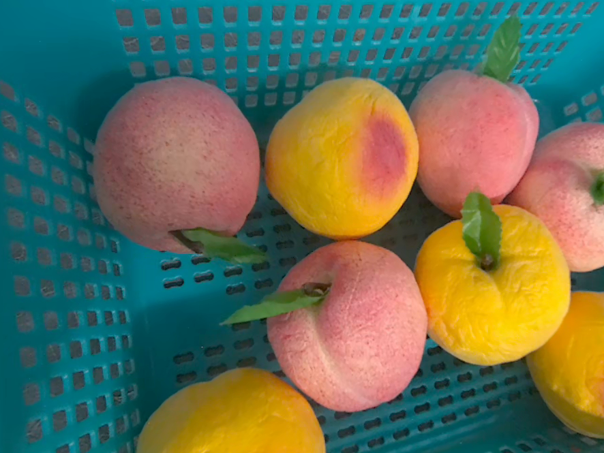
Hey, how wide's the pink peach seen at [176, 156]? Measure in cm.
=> 7
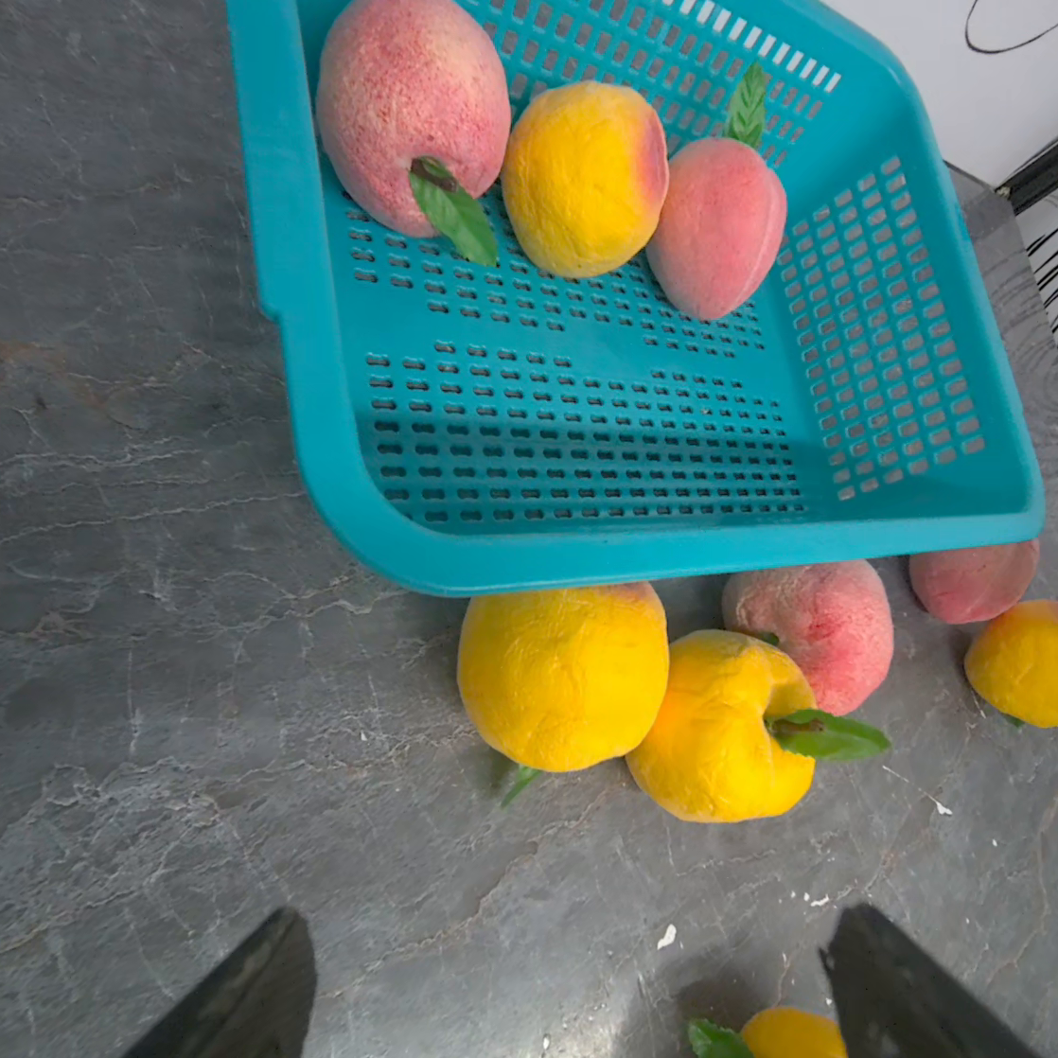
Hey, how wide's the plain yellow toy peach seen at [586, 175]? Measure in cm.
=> 7
